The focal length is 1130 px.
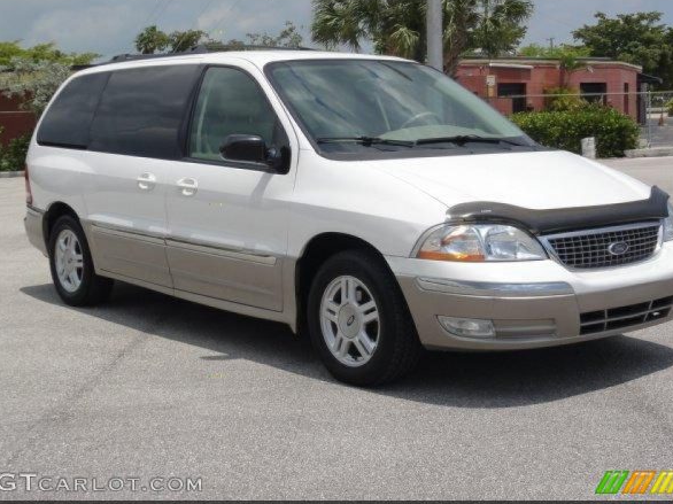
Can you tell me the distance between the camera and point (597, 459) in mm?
4719

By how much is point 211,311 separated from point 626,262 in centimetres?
362

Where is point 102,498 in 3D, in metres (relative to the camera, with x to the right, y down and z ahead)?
(-0.92, 0.97, 4.44)

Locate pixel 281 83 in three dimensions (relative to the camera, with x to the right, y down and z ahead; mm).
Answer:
(-325, -1005, 6700)

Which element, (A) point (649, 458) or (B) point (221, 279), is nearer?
(A) point (649, 458)

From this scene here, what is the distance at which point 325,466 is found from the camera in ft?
15.6

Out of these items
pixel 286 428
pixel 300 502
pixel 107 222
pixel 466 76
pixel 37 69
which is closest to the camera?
pixel 300 502

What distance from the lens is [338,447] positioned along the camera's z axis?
197 inches

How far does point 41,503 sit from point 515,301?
2358 millimetres

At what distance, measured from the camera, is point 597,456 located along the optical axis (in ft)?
15.6

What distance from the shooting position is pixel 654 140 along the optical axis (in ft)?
113

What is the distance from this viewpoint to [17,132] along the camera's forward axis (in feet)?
120

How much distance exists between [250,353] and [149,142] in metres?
1.62

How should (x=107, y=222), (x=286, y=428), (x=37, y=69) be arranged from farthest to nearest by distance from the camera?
(x=37, y=69), (x=107, y=222), (x=286, y=428)

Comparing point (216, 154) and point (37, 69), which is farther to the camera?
point (37, 69)

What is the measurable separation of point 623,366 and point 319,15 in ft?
86.7

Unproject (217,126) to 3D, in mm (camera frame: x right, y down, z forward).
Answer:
(-740, -780, 7017)

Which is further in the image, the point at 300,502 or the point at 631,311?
the point at 631,311

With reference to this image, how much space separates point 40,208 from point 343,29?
910 inches

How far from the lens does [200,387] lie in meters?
6.15

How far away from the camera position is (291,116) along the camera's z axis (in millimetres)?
6462

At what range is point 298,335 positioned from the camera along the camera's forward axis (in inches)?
290

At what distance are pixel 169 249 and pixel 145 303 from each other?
1.76 metres
